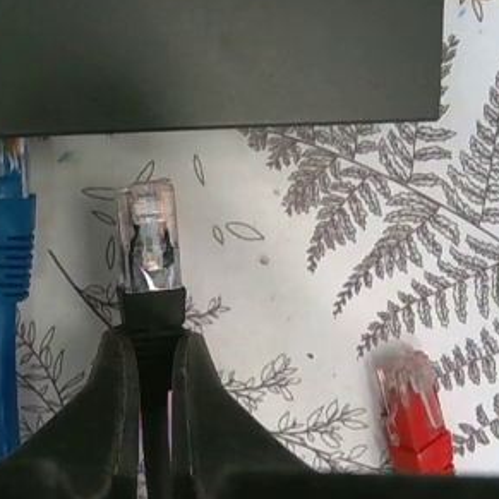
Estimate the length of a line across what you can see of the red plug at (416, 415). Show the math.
True size ≈ 1.3 cm
Opposite edges: (384, 421), (440, 411)
Size in pixels = √((440 − 384)² + (421 − 411)²) = 57 px
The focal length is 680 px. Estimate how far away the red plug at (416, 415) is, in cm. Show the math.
Distance = focal length × true size / size in pixels = 680 × 1.3 / 57 = 15.5 cm
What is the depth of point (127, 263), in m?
0.14
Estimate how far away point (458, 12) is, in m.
0.15
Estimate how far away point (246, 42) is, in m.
0.12
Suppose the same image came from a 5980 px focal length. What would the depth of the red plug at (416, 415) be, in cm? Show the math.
Distance = focal length × true size / size in pixels = 5980 × 1.3 / 57 = 136.4 cm
